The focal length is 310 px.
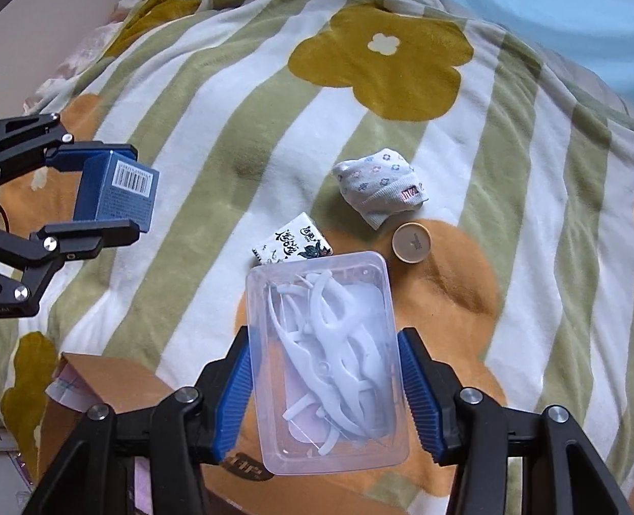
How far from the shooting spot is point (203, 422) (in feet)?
0.230

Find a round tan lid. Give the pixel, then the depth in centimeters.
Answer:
(411,242), 25.2 centimeters

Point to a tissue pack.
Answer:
(293, 247)

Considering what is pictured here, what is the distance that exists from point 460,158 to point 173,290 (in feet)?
1.112

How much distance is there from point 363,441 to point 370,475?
0.174 meters

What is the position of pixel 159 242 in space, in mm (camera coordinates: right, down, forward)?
(-171, -15, 309)

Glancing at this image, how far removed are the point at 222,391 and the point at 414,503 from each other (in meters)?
0.247

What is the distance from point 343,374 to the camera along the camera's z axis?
0.349ft

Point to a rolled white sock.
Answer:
[380, 191]

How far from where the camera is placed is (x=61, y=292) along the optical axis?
288 mm

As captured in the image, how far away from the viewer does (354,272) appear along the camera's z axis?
122 millimetres

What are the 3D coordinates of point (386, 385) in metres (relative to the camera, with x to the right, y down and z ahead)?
(0.025, 0.046, 0.103)

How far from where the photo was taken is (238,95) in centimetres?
35.2

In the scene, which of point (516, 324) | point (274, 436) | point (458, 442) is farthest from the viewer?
point (516, 324)

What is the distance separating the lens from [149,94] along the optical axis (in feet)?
1.173

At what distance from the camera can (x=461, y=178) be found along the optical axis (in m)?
0.302

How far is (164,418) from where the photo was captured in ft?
0.216

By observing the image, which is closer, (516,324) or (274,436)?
(274,436)

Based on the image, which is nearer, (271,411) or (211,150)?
(271,411)

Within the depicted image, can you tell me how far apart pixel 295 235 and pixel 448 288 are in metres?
0.153
